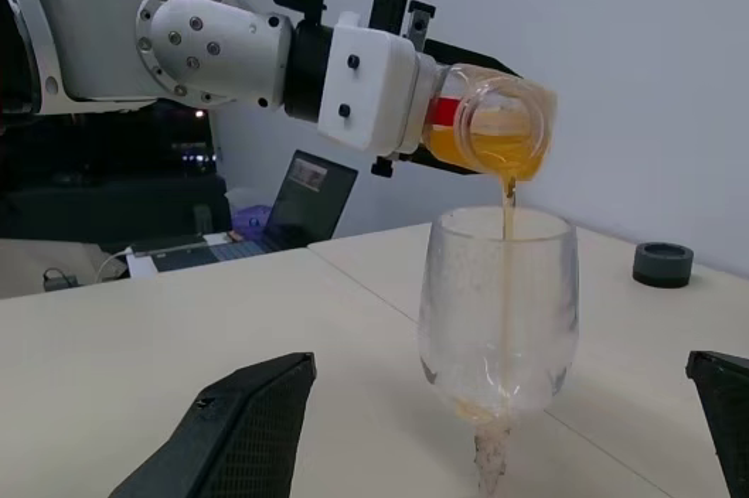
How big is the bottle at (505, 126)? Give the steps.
Physical span ≈ 5.5 cm
Edges: (429, 103), (550, 140)
Apparent span = √((550 - 429)² + (140 - 103)²) = 127 px
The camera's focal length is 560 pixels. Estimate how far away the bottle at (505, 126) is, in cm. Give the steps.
Distance from the camera = focal length × physical span / apparent span = 560 × 5.5 / 127 = 24.3 cm
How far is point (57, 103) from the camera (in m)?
0.255
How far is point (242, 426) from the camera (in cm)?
7.0
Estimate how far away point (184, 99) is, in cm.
27.2
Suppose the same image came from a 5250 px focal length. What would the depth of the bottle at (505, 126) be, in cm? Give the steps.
Distance from the camera = focal length × physical span / apparent span = 5250 × 5.5 / 127 = 227.4 cm
